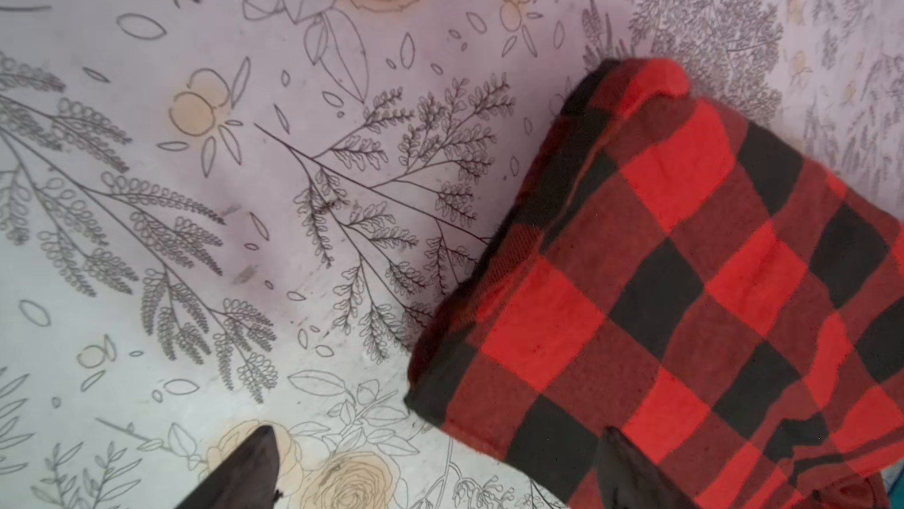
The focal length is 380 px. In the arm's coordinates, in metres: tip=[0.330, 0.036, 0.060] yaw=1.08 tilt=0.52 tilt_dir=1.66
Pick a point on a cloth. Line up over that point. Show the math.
Cloth: pixel (693, 299)
Where the gripper would land: (375, 350)
Offset right in the image: about 0.139 m
Offset up in the image: about 0.004 m
Image right, in the arm's axes = (cos(yaw), sin(yaw)) = (cos(1.08), sin(1.08)) = (0.471, 0.882)
Image up, in the arm's axes = (-sin(yaw), cos(yaw)) = (-0.882, 0.471)
Move = offset right * image right + offset up * image up = 0.139 * (0.471, 0.882) + 0.004 * (-0.882, 0.471) = (0.062, 0.124) m
New position = tip + move = (0.330, 0.036) + (0.062, 0.124) = (0.392, 0.160) m
Length of the move = sqrt(0.062^2 + 0.124^2) = 0.139 m
Already lined up (within 0.02 m)? 0.139 >= 0.02, so no
